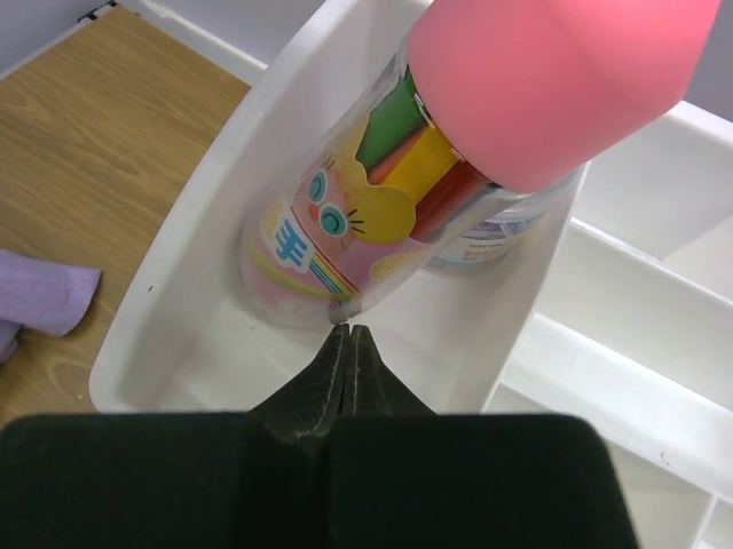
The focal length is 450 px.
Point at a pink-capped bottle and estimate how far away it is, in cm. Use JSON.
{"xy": [499, 94], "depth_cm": 8.1}
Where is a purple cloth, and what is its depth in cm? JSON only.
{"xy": [47, 296], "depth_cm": 33.4}
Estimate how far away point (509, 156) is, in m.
0.086
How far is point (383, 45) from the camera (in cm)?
17.1
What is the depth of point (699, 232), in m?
0.181
